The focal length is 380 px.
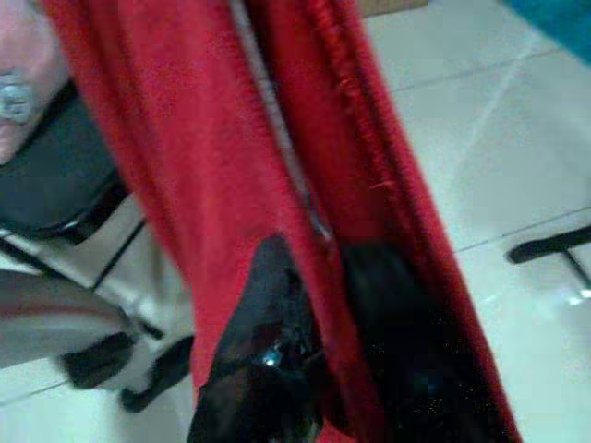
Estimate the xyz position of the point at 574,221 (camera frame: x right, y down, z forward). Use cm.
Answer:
(68.0, 0.2, 88.7)

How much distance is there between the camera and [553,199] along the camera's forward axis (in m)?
0.913

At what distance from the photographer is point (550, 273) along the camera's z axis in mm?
831

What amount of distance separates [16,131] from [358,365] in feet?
2.353

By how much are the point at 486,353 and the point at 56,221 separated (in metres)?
0.596

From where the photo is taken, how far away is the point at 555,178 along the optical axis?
940 millimetres

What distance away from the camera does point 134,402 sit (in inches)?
29.45

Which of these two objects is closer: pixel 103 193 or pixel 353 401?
pixel 353 401

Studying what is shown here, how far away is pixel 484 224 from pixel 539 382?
35.1 centimetres

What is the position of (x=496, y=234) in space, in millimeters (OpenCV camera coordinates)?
(483, 36, 877)

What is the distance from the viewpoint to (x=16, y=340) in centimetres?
36.5

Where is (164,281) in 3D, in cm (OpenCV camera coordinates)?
(-30.6, 14.7, 87.5)

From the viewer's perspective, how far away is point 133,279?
892 millimetres

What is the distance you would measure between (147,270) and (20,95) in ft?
1.479

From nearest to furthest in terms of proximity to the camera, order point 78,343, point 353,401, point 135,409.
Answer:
1. point 353,401
2. point 78,343
3. point 135,409

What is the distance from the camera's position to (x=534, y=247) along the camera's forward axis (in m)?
0.855

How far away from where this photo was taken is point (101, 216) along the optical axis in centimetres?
56.1

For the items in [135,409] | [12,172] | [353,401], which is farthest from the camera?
[135,409]

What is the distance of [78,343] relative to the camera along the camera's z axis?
44.4 centimetres

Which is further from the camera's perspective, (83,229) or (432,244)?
(83,229)

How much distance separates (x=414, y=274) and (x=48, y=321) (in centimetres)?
44.3

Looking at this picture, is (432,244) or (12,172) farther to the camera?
(12,172)

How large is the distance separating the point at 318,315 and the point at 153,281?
0.884m
